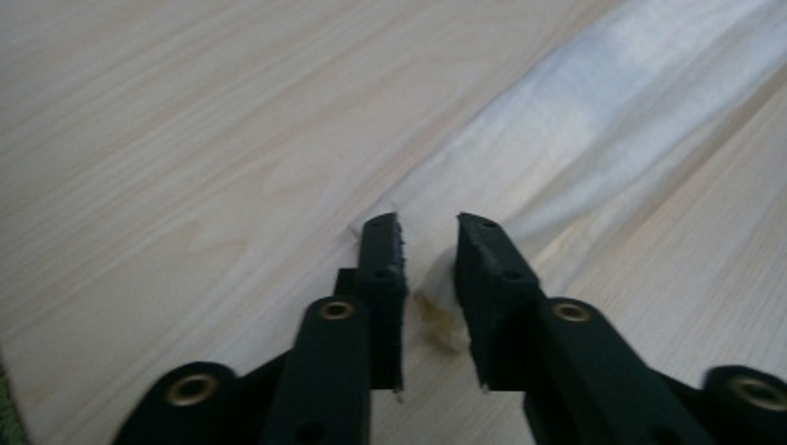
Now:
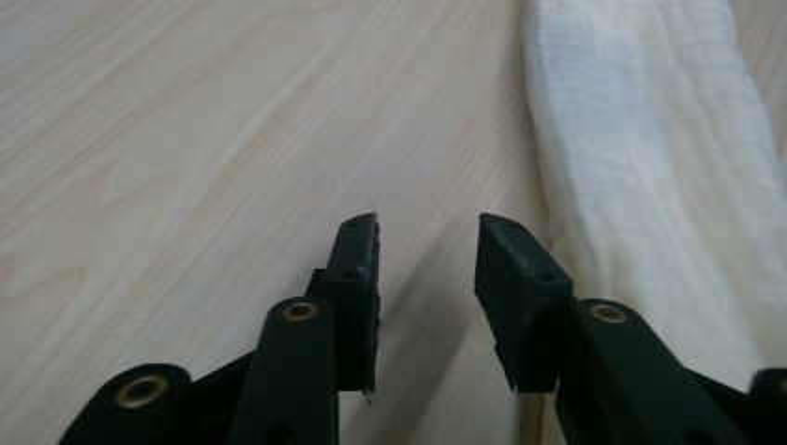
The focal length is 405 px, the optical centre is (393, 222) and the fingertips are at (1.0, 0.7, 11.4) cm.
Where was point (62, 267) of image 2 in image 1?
[230, 238]
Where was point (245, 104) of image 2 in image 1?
[387, 131]
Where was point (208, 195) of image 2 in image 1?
[348, 201]
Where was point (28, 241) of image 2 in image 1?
[208, 213]
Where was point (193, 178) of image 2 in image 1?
[338, 185]
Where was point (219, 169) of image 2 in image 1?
[359, 181]
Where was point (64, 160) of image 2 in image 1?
[241, 154]
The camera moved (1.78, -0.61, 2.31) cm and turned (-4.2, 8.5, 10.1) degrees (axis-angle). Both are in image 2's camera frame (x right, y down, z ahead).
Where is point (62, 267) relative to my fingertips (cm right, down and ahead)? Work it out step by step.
Match in image 1: (230, 238)
Lens distortion: small
With the camera's turn undone = (230, 238) rotated by (4.2, -8.5, -10.1) degrees = (159, 244)
Shift in x = 159 - 62 = 97 px
Pixels from centre = 159 - 393 = -234 px
Depth = (focal length * move right - pixels from centre * move ahead) / shift = (405 * 1.78 - (-234) * 2.31) / 97 = (720.9 - (-540.54)) / 97 = 1261.44 / 97 = 13.0 cm
Right of the camera: about -10.8 cm
Down from the camera: about 1.5 cm
Offset = (right, down, depth) - fingertips = (-10.8, 1.5, 13.0) - (1.0, 0.7, 11.4) = (-11.8, 0.8, 1.6) cm
Between the fingers? no
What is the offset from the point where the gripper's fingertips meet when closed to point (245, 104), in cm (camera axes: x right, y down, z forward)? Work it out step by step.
Match in image 1: (387, 131)
Lens distortion: small
With the camera's turn undone = (387, 131) rotated by (4.2, -8.5, -10.1) degrees = (307, 106)
Shift in x = 307 - 245 = 62 px
Pixels from centre = 307 - 393 = -86 px
Depth = (focal length * move right - pixels from centre * move ahead) / shift = (405 * 1.78 - (-86) * 2.31) / 62 = (720.9 - (-198.66)) / 62 = 919.56 / 62 = 14.8 cm
Right of the camera = (x - centre x) * depth / focal length = (245 - 393) * 14.8 / 405 = -5.4 cm
Down from the camera = (y - centre y) * depth / focal length = (104 - 222) * 14.8 / 405 = -4.3 cm
Offset = (right, down, depth) - fingertips = (-5.4, -4.3, 14.8) - (1.0, 0.7, 11.4) = (-6.4, -5.0, 3.4) cm
Between the fingers? no
